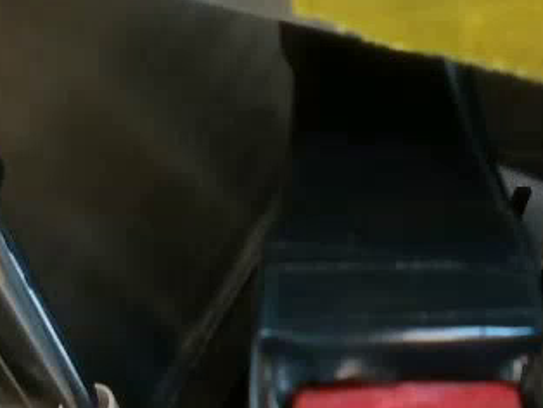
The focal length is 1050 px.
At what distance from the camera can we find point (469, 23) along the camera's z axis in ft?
0.27

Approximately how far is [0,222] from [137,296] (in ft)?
0.21

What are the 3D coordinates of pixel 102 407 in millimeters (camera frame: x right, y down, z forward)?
(-36, 43, 224)

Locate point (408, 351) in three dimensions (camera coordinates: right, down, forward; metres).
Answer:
(0.013, 0.014, 0.098)

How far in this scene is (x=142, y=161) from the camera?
9.25 inches

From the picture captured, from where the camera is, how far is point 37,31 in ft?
0.63

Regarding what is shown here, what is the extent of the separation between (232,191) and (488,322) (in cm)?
18.5

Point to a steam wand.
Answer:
(28, 312)

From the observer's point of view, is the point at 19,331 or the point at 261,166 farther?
the point at 261,166

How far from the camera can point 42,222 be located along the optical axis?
20.5cm

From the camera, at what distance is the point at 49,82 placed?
19.8cm

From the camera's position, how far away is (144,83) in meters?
0.23

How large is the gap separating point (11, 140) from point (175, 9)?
0.192 ft

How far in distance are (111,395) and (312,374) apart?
13.5cm

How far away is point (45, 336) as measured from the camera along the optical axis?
204mm

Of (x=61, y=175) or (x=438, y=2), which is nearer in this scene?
(x=438, y=2)

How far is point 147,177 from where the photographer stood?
9.37 inches

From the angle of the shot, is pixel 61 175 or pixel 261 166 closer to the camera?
pixel 61 175
